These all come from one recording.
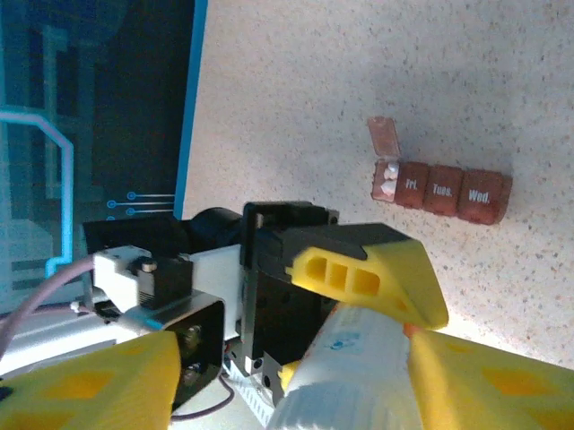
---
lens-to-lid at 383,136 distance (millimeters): 306
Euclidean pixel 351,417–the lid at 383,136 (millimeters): 259
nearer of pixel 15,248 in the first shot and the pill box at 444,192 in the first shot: pill box at 444,192 in the first shot
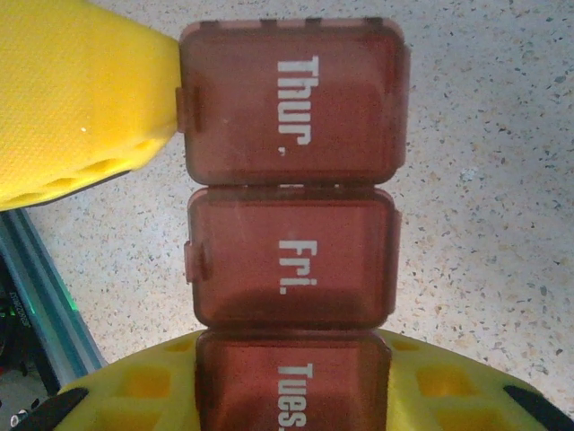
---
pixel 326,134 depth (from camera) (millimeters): 63
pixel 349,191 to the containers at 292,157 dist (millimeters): 12
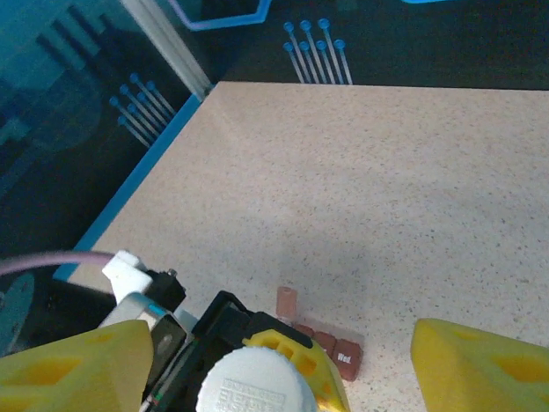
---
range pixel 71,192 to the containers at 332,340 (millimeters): 632
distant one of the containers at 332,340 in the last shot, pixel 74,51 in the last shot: pixel 74,51 in the last shot
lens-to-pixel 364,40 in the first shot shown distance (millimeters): 362
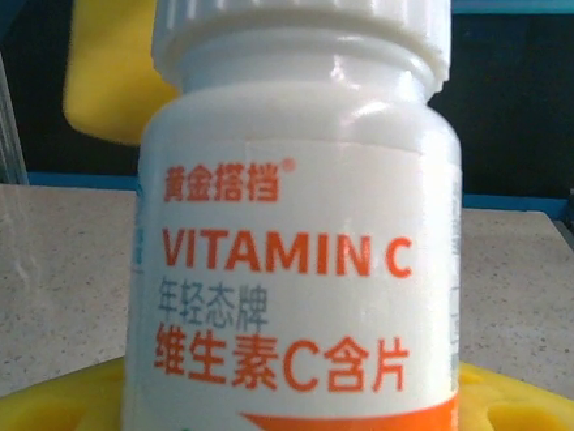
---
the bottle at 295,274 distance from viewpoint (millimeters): 48
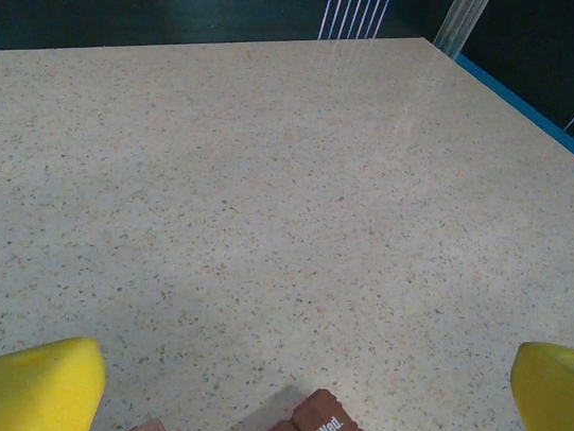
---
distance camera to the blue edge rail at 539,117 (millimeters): 639
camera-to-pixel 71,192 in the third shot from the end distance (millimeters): 732
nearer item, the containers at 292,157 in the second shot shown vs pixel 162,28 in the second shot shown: containers at 292,157 in the second shot shown
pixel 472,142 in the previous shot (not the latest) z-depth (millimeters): 590
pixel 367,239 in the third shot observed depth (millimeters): 464
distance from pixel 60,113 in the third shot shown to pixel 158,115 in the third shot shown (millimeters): 224
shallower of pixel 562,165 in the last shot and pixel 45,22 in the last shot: pixel 45,22 in the last shot
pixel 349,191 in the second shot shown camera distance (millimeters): 65
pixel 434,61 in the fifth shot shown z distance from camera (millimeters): 659
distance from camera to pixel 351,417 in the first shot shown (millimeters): 88
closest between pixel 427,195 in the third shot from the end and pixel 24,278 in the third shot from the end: pixel 24,278 in the third shot from the end
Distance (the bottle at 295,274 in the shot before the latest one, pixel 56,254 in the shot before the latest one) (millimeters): 483
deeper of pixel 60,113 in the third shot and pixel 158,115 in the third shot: pixel 158,115 in the third shot
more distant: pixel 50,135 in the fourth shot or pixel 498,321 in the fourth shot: pixel 50,135 in the fourth shot
